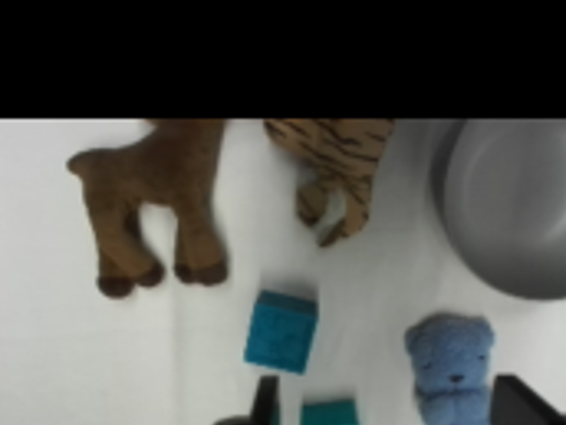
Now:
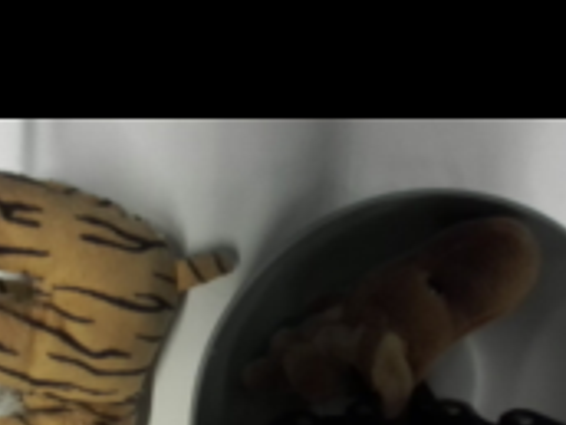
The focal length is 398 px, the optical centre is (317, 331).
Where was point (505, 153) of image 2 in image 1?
out of view
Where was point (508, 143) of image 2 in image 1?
out of view
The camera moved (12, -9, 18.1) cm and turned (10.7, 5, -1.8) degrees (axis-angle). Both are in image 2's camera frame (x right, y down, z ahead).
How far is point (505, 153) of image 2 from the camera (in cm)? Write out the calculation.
Match in image 1: out of view, so can't triangulate
Depth by eye ~ 20.2 cm
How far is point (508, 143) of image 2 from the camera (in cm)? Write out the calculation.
Match in image 1: out of view, so can't triangulate
Depth by eye ~ 20.2 cm
